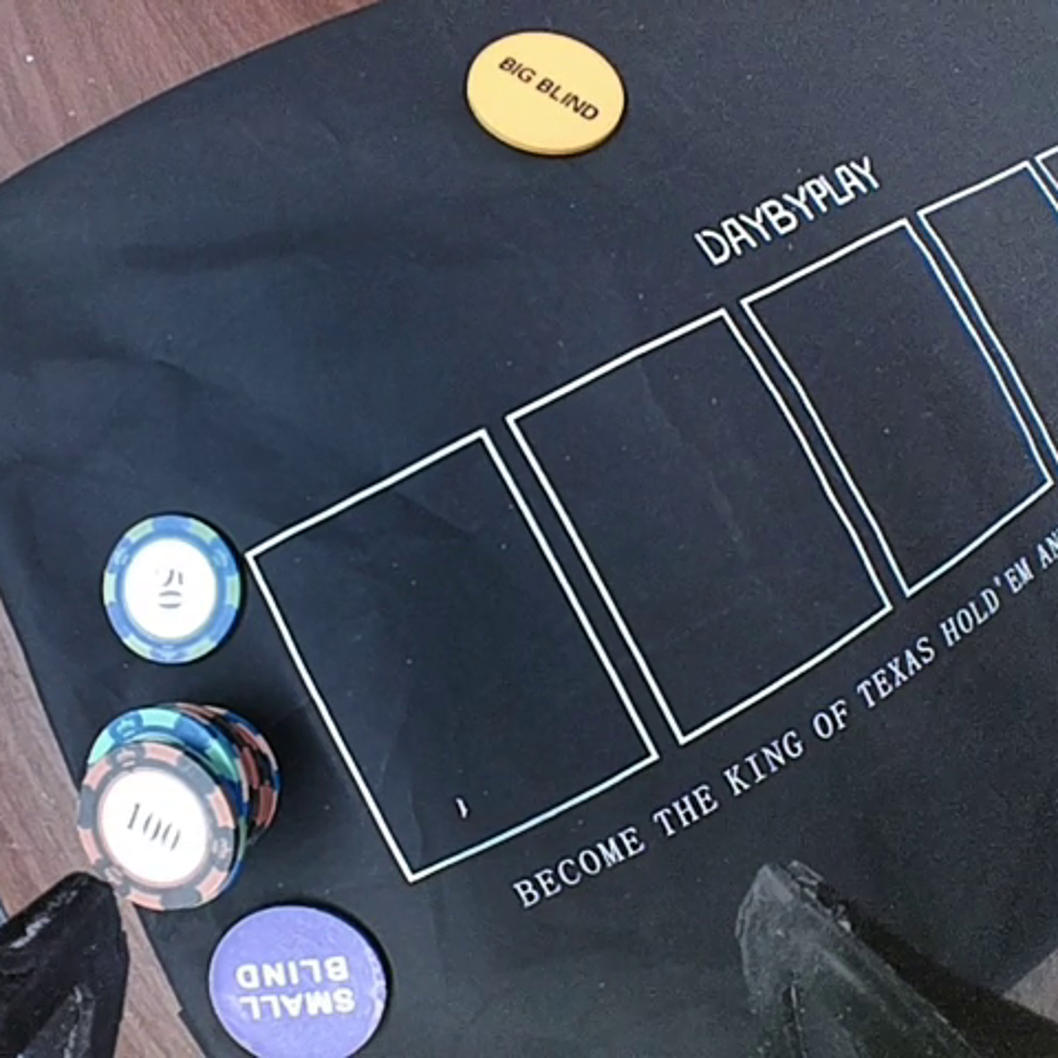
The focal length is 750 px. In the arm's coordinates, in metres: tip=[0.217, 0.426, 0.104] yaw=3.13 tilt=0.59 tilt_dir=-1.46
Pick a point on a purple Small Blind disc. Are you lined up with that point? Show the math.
Purple Small Blind disc: at (296, 984)
Where the gripper would land: (461, 805)
Gap right in the image ~ -0.042 m
Gap up in the image ~ -0.049 m
Image right, in the arm's axes = (cos(yaw), sin(yaw)) = (cos(3.13), sin(3.13)) = (-1.000, 0.012)
Image up, in the arm's axes = (-sin(yaw), cos(yaw)) = (-0.012, -1.000)
Move = gap right * image right + gap up * image up = -0.042 * (-1.000, 0.012) + (-0.049) * (-0.012, -1.000) = (0.043, 0.048) m
Goal = tip + move = (0.217, 0.426) + (0.043, 0.048) = (0.260, 0.474) m
Distance to move = sqrt(0.043**2 + 0.048**2) = 0.064 m
Lined up (within 0.02 m)? 0.064 >= 0.02, so no
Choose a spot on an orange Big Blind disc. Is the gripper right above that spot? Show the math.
Orange Big Blind disc: at (545, 93)
Where the gripper would land: (461, 805)
Gap right in the image ~ 0.033 m
Gap up in the image ~ 0.203 m
Image right, in the arm's axes = (cos(yaw), sin(yaw)) = (cos(3.13), sin(3.13)) = (-1.000, 0.012)
Image up, in the arm's axes = (-sin(yaw), cos(yaw)) = (-0.012, -1.000)
Move = gap right * image right + gap up * image up = 0.033 * (-1.000, 0.012) + 0.203 * (-0.012, -1.000) = (-0.035, -0.203) m
Goal = tip + move = (0.217, 0.426) + (-0.035, -0.203) = (0.182, 0.223) m
Distance to move = sqrt((-0.035)**2 + (-0.203)**2) = 0.206 m
Lined up (within 0.02 m)? 0.206 >= 0.02, so no
